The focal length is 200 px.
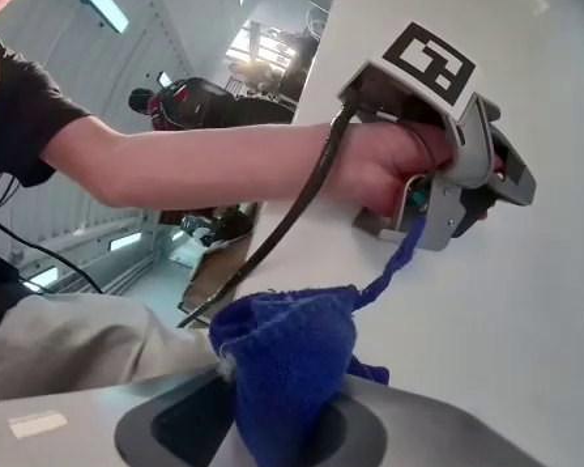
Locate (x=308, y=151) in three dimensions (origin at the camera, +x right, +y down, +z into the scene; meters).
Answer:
(0.015, -0.067, 0.158)

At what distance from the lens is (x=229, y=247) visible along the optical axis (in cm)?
87.0

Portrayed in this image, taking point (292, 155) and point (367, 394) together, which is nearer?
point (367, 394)

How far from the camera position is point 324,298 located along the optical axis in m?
0.08

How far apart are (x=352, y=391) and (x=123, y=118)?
3.75 metres

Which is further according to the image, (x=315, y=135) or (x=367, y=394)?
(x=315, y=135)

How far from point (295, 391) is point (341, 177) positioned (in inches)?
5.87

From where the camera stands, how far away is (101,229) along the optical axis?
2244 millimetres

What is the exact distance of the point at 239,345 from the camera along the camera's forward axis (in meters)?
0.07

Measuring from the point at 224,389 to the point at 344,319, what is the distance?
6.3cm

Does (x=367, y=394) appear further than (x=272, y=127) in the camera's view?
No

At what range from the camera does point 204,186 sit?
0.17 m

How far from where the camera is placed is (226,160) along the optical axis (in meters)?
0.16

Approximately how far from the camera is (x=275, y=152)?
16.0 cm

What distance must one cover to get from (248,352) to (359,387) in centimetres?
4.8

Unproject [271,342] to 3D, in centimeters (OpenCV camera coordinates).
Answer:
(-0.7, 3.9, 6.4)

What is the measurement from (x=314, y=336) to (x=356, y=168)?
0.13 meters

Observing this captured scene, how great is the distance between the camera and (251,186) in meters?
0.17

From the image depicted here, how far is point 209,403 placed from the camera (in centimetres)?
6.0

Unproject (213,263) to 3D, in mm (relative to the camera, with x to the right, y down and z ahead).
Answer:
(-369, 138, 871)

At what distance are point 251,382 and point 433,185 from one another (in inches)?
6.57
